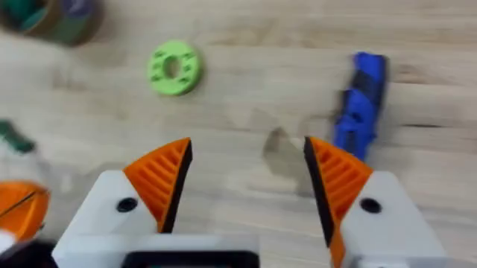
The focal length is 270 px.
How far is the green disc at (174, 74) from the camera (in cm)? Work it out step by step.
Real size: about 8.8 cm
Endpoints: (174, 41), (174, 94)
Size in pixels = 94 - 41 = 53 px
Depth = focal length * real size / size in pixels = 270 * 8.8 / 53 = 44.8 cm
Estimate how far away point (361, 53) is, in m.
0.370
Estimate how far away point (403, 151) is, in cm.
38.4
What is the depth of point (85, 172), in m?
0.512
